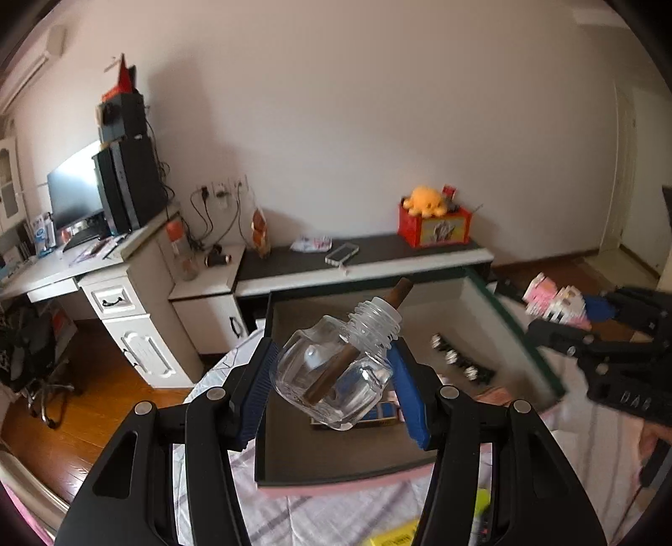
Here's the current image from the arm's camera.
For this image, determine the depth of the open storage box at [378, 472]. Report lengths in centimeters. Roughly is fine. I'd say 13 centimeters.
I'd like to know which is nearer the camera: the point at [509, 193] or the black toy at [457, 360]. Pretty sure it's the black toy at [457, 360].
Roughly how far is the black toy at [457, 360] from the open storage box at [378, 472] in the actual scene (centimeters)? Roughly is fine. Estimated: 16 centimeters.
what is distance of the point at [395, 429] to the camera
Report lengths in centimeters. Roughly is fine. 20 centimeters.
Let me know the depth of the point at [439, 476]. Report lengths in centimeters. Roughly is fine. Close to 4 centimeters.
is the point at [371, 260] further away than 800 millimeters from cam yes
